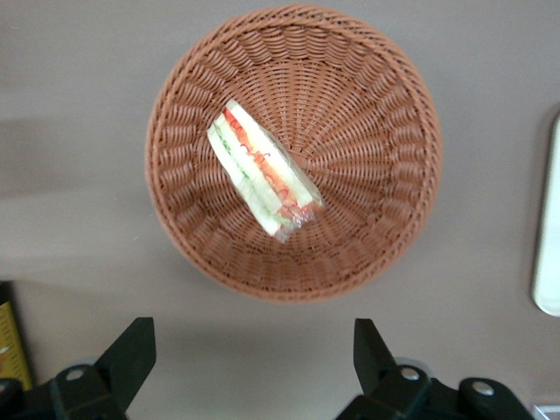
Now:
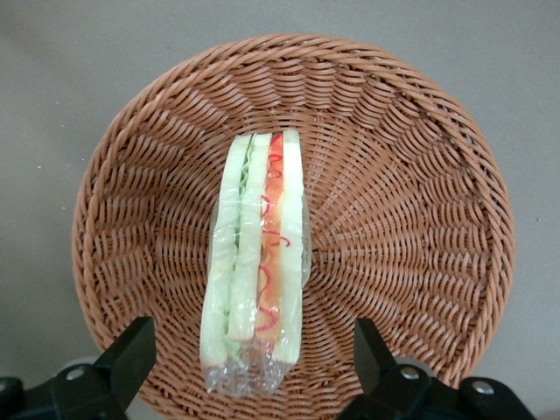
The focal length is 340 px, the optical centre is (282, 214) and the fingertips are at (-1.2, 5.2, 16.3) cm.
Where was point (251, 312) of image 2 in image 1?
[274, 196]
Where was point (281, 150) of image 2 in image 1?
[233, 116]
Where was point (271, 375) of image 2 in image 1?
[304, 214]
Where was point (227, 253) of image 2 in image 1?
[245, 183]
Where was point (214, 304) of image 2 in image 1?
[256, 208]
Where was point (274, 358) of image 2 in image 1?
[300, 205]
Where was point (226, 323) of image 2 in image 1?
[267, 210]
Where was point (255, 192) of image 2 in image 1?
[236, 146]
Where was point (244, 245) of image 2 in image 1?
[250, 173]
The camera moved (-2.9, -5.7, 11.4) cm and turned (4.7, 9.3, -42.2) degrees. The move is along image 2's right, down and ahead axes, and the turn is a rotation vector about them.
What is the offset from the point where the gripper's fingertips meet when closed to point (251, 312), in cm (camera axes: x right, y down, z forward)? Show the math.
Match in image 1: (274, 196)
Lens distortion: small
Without the rotation = (274, 196) rotated by (-4.7, -9.3, 42.2) degrees = (228, 201)
Shift in y = 201 − 312 = -111 px
Pixels from centre = 201 − 214 = -13 px
Depth = (focal length × move down − pixels from centre × move ahead) / shift = (340 × (-5.7) − (-13) × 11.4) / (-111) = (-1938 − (-148.2)) / (-111) = -1789.8 / (-111) = 16.1 cm
Right of the camera = (x − centre x) × depth / focal length = (251 − 282) × 16.1 / 340 = -1.5 cm
Down from the camera = (y − centre y) × depth / focal length = (312 − 214) × 16.1 / 340 = 4.6 cm
From the fingertips = (right, down, depth) − fingertips = (-1.5, 4.6, 16.1) − (-1.2, 5.2, 16.3) = (-0.3, -0.6, -0.2) cm
Between the fingers? yes
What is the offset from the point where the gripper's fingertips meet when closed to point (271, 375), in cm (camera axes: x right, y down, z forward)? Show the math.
Match in image 1: (304, 214)
Lens distortion: small
Without the rotation = (304, 214) rotated by (-4.7, -9.3, 42.2) degrees = (238, 235)
Shift in y = 235 − 375 = -140 px
Pixels from centre = 235 − 214 = 21 px
Depth = (focal length × move down − pixels from centre × move ahead) / shift = (340 × (-5.7) − 21 × 11.4) / (-140) = (-1938 − 239.4) / (-140) = -2177.4 / (-140) = 15.6 cm
Right of the camera = (x − centre x) × depth / focal length = (271 − 282) × 15.6 / 340 = -0.5 cm
Down from the camera = (y − centre y) × depth / focal length = (375 − 214) × 15.6 / 340 = 7.4 cm
From the fingertips = (right, down, depth) − fingertips = (-0.5, 7.4, 15.6) − (-1.2, 5.2, 16.3) = (0.7, 2.2, -0.7) cm
Between the fingers? no
